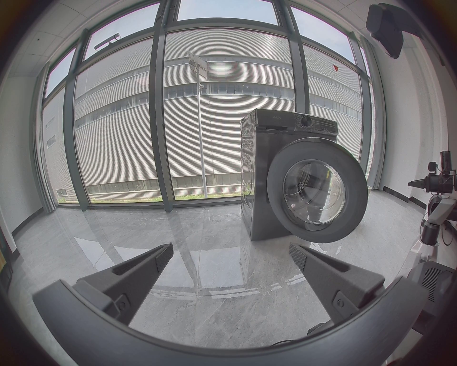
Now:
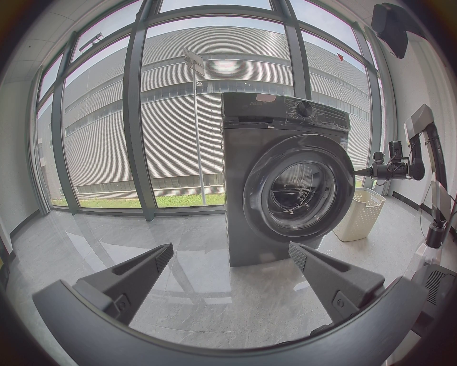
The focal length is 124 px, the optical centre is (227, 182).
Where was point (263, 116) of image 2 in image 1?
[280, 126]
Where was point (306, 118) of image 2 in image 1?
[307, 127]
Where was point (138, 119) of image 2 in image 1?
[162, 119]
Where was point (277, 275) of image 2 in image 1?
[288, 246]
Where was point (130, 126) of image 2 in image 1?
[156, 125]
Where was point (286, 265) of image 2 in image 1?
[294, 239]
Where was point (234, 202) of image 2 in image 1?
[259, 184]
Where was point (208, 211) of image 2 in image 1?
[223, 202]
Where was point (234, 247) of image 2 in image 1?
[257, 221]
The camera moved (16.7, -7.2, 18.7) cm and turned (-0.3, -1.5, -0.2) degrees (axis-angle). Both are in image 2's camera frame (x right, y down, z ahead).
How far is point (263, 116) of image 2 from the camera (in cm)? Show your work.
Match in image 1: (280, 126)
Lens distortion: too large to triangulate
Depth by eye ≈ 35.8 cm
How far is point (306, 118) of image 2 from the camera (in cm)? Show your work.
Match in image 1: (307, 127)
Lens distortion: too large to triangulate
Depth by eye ≈ 36.7 cm
